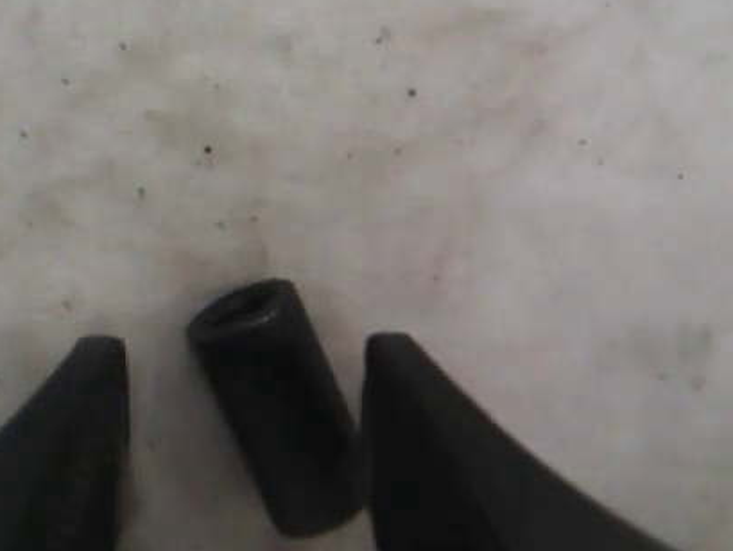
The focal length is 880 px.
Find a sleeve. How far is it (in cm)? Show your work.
Pixel: (278, 404)
Endpoints: (231, 293), (338, 526)
Size in the image = sqrt((338 - 231)^2 + (526 - 293)^2) = 256 px
Physical size: about 3.7 cm
Depth = focal length * physical size / size in the image = 880 * 3.7 / 256 = 12.7 cm
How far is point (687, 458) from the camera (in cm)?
15.2
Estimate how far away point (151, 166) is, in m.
0.135
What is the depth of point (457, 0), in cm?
13.7
